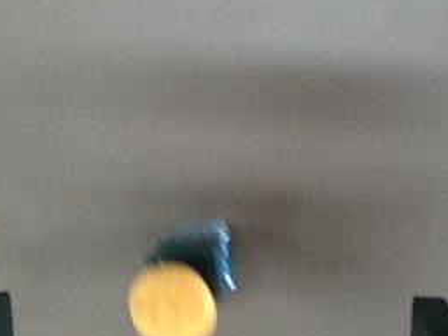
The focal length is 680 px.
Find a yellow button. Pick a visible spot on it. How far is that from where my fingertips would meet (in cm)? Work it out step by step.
Where the fingertips would meet: at (218, 314), depth ≈ 16.4 cm
Yellow button: at (172, 301), depth ≈ 30.3 cm
Forward = object depth - fingertip depth = 30.3 - 16.4 = 13.9 cm
Right of the fingertips ≈ -3.0 cm
Down from the fingertips ≈ 4.5 cm
Distance = √(forward² + right² + down²) = √(13.9² + (-3.0)² + 4.5²) = 14.9 cm
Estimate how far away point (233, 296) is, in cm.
38.1
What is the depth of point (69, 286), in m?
0.390
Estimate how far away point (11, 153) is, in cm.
38.5
